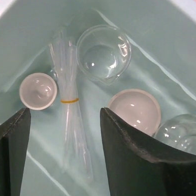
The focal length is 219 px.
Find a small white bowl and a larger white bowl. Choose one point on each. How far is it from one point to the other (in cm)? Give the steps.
Small white bowl: at (38, 91), depth ≈ 26.7 cm
Larger white bowl: at (135, 109), depth ≈ 27.0 cm
Difference across the image ≈ 12.1 cm
Depth difference = 27.0 − 26.7 = 0.3 cm
Distance = √(difference across the image² + depth difference²) = √(12.1² + 0.3²) = 12.1 cm
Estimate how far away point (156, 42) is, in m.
0.209
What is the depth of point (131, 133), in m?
0.096
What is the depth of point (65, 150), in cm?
29.4
